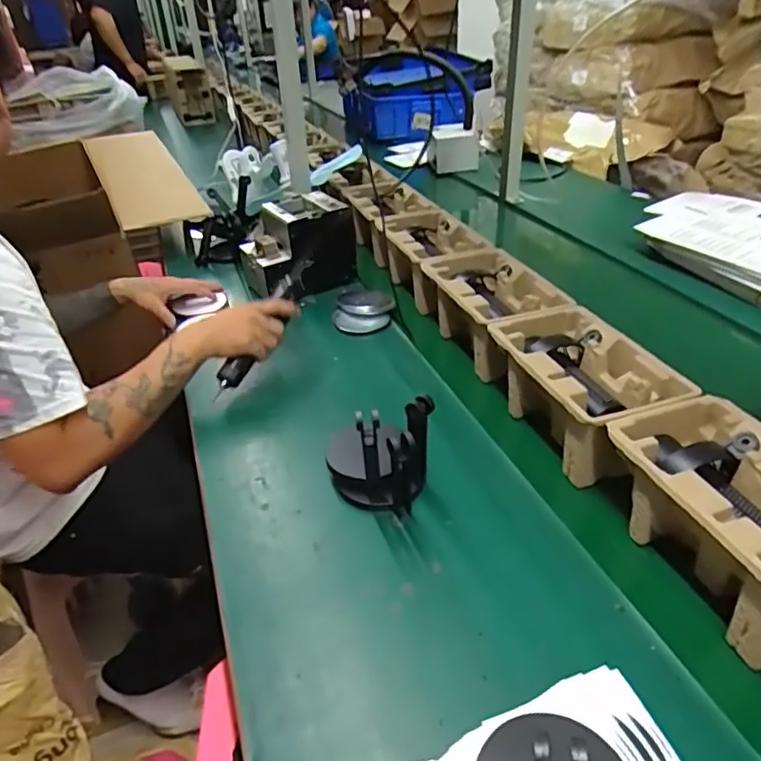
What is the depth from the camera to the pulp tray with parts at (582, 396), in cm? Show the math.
Opposite edges: (490, 334), (623, 460)
True span across the line of sight ≈ 22.4 cm
Span in the image = √((623 - 490)² + (460 - 334)²) = 183 px
Focal length ≈ 580 px
Distance from the camera = focal length · true span / span in the image = 580 · 22.4 / 183 = 71.0 cm
